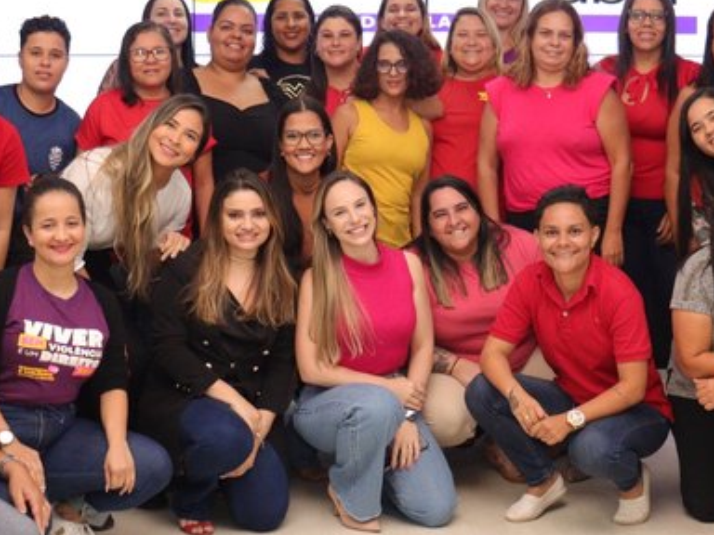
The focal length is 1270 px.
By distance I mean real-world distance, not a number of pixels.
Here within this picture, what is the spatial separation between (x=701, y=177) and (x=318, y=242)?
45.7 inches

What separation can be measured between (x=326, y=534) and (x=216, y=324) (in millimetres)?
659

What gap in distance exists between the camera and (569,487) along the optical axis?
3.99m

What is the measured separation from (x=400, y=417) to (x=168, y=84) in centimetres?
138

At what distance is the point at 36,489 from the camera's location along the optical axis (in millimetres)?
3050

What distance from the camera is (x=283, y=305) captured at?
3.69 m

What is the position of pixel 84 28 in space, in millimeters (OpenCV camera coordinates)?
(-1341, -1179, 6296)

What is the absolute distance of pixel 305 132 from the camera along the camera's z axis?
3872mm

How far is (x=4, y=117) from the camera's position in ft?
13.1

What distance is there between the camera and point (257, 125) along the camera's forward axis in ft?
14.2

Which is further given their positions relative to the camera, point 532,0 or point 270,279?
point 532,0

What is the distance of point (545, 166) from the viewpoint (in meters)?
4.14

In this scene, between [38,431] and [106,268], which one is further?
[106,268]

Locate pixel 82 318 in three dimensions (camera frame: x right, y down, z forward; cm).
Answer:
(-71, 13, 336)

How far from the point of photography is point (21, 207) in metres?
3.58

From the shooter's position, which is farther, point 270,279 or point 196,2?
point 196,2

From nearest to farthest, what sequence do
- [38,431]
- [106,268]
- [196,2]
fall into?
[38,431], [106,268], [196,2]

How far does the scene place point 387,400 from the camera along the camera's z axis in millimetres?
3598

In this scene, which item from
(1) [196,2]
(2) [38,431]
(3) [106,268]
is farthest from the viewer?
(1) [196,2]

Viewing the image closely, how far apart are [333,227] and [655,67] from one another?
1.37 metres

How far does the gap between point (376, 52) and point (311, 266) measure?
2.71 ft

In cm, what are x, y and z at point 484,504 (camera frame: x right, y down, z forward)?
(38, 71, 383)

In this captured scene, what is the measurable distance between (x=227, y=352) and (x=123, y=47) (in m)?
1.11
